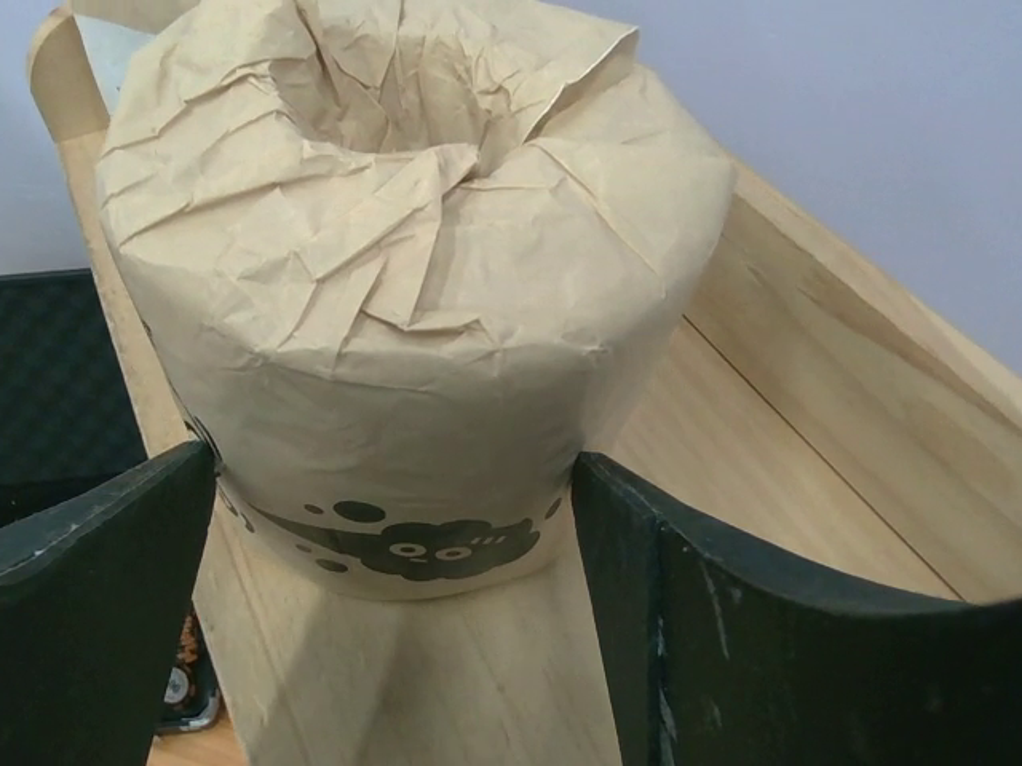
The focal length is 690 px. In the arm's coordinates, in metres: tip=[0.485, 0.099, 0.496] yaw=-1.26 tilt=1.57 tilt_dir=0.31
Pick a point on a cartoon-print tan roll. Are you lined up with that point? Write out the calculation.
Cartoon-print tan roll: at (403, 270)
Where the gripper would land if lowered straight down: (390, 461)
Offset right in the picture ≈ 0.004 m
Offset up in the picture ≈ -0.010 m, ignoring height (the point only appears above the landing spot because of the viewpoint)
Picture right, in the arm's axes = (cos(yaw), sin(yaw)) = (cos(-1.26), sin(-1.26)) = (0.306, -0.952)
Picture up, in the arm's axes = (-sin(yaw), cos(yaw)) = (0.952, 0.306)
Move = offset right × picture right + offset up × picture up = 0.004 × (0.306, -0.952) + (-0.010) × (0.952, 0.306) = (-0.008, -0.007) m
Goal = tip + move = (0.485, 0.099) + (-0.008, -0.007) = (0.477, 0.092) m
Length of the move = √((-0.008)² + (-0.007)²) = 0.011 m
Lined up (within 0.02 m)? 0.011 < 0.02, so yes
